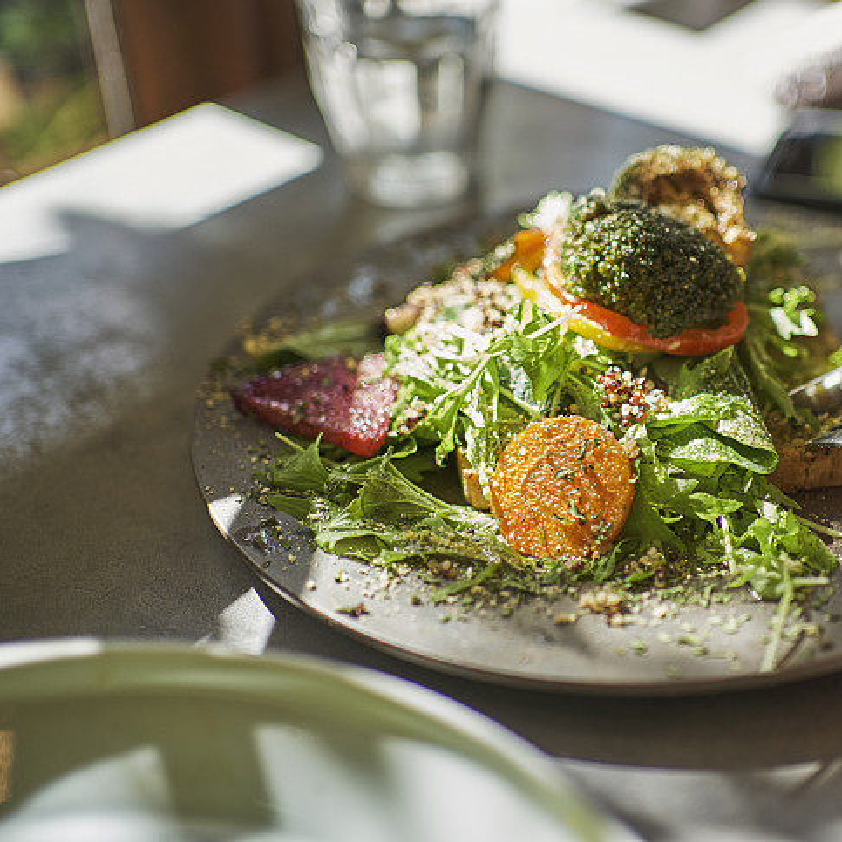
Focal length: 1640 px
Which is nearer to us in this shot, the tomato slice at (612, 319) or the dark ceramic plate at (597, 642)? the dark ceramic plate
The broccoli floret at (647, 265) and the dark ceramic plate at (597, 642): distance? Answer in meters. 0.130 metres
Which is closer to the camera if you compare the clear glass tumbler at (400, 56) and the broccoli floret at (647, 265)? the broccoli floret
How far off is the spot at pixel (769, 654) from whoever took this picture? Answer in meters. 0.418 metres
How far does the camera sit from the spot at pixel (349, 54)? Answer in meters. 0.664 metres
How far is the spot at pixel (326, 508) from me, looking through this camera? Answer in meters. 0.469 metres
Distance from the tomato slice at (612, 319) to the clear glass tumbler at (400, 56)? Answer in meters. 0.212 metres
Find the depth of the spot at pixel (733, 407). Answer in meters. 0.483 metres
